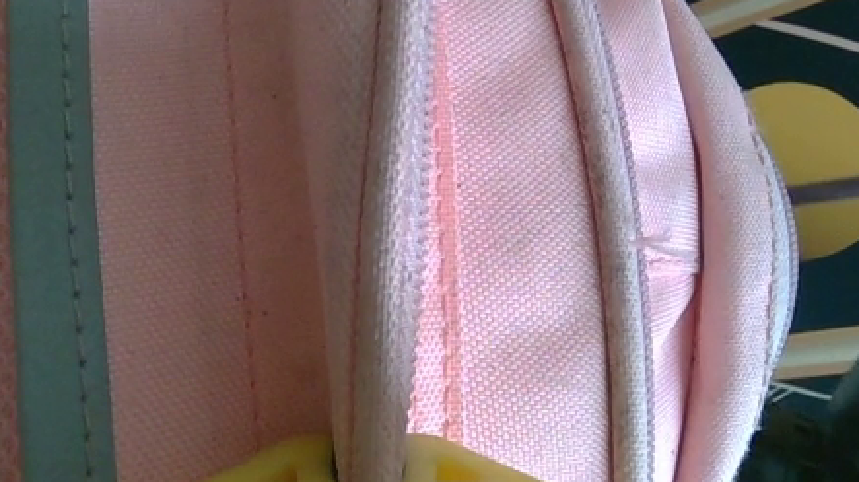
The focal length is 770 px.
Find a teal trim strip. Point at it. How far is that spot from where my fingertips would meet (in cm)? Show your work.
Where the fingertips would meet: pixel (359, 476), depth ~ 9.4 cm
Teal trim strip: pixel (61, 323), depth ~ 10.0 cm
Ahead = object depth - fingertip depth = 10.0 - 9.4 = 0.6 cm
Right of the fingertips ~ -3.9 cm
Down from the fingertips ~ -1.8 cm
Straight-line distance = sqrt(ahead**2 + right**2 + down**2) = sqrt(0.6**2 + (-3.9)**2 + (-1.8)**2) = 4.3 cm
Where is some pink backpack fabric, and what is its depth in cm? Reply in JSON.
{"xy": [348, 249], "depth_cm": 8.8}
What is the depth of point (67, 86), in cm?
10.7
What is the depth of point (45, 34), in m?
0.11
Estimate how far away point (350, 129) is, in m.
0.09
